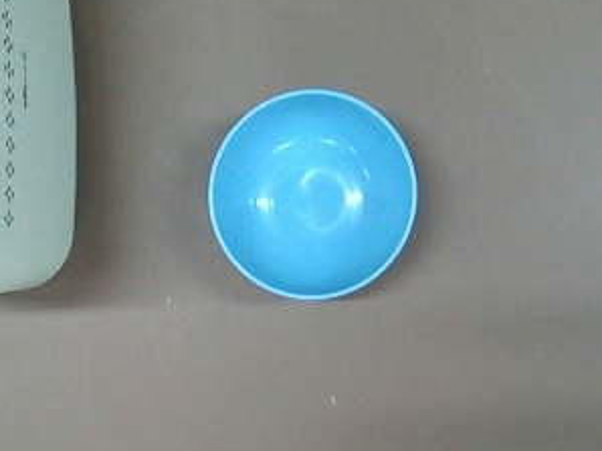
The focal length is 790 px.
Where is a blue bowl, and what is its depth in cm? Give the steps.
Pixel: (312, 197)
Edges: (314, 89), (314, 298)
Apparent size = 298 − 89 = 209 px
Physical size ≈ 13.9 cm
Depth = focal length × physical size / apparent size = 790 × 13.9 / 209 = 52.5 cm
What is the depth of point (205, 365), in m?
0.57
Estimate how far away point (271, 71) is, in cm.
54.9
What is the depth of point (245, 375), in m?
0.57
